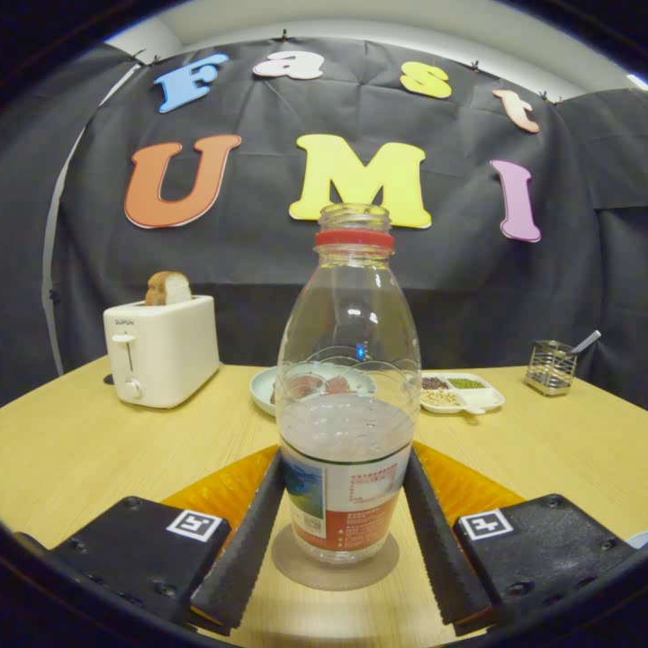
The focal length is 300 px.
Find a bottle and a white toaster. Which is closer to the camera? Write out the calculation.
Bottle: at (347, 383), depth ≈ 10.3 cm
White toaster: at (159, 336), depth ≈ 32.5 cm
Comparison: 10.3 < 32.5
Closer: bottle
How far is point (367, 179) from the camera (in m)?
0.618
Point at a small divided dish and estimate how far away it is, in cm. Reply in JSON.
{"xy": [480, 399], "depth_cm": 41.3}
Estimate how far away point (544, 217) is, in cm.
70.2
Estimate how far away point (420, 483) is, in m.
0.103
